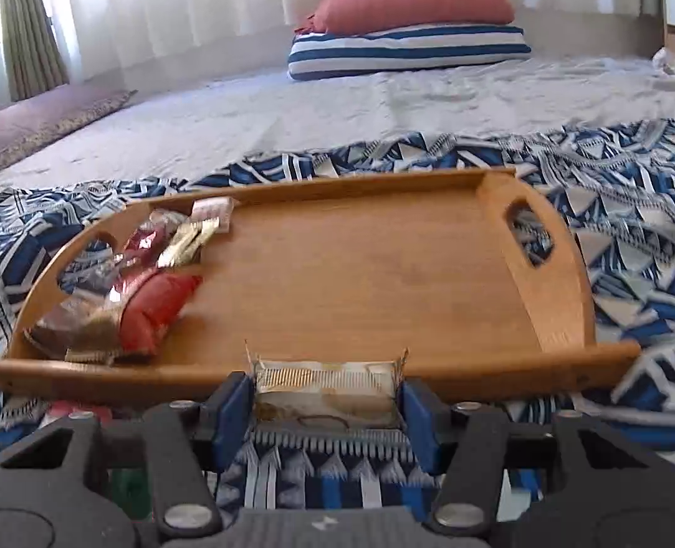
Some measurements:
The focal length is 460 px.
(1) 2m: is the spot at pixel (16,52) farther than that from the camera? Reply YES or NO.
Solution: NO
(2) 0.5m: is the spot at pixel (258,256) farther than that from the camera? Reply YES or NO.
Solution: NO
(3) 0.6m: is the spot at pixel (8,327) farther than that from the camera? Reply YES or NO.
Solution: NO
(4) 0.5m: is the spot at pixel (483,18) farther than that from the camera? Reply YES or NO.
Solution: YES
